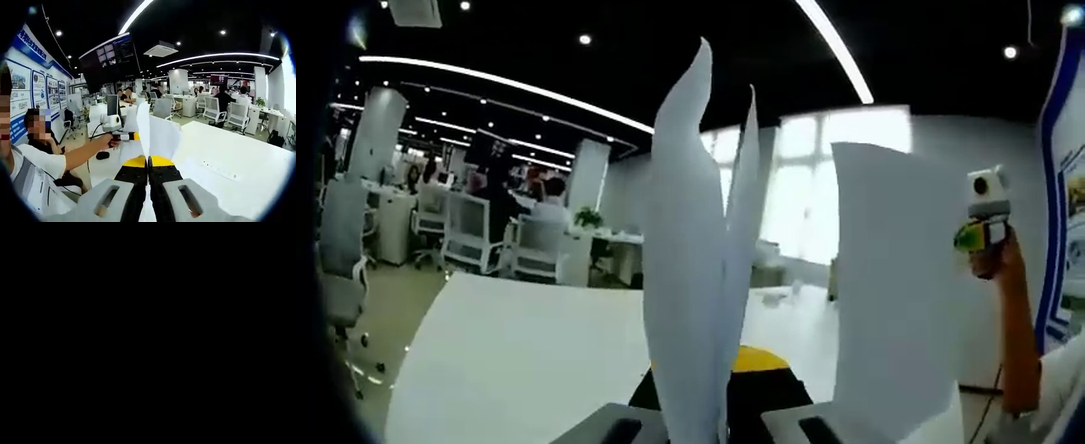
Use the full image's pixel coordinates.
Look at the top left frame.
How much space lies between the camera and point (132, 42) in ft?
1.779

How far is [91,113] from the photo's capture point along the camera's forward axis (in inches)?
75.32

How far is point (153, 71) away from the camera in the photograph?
5535 millimetres

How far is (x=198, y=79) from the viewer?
5365 millimetres

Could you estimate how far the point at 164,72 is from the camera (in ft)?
18.037

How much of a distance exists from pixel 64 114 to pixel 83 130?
98.1cm

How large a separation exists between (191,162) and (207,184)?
18.7cm

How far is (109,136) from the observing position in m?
0.361

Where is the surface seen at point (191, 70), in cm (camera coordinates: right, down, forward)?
(277.8, -267.1, 537.0)

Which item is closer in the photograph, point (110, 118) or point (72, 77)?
point (110, 118)

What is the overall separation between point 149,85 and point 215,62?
414.8cm

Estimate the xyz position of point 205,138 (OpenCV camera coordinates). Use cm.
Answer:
(50.0, 22.6, 71.3)

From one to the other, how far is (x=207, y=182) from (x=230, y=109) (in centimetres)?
227.7

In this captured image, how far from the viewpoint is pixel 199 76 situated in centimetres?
534.3

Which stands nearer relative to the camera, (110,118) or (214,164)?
(110,118)

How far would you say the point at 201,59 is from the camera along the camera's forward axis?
169.11 inches
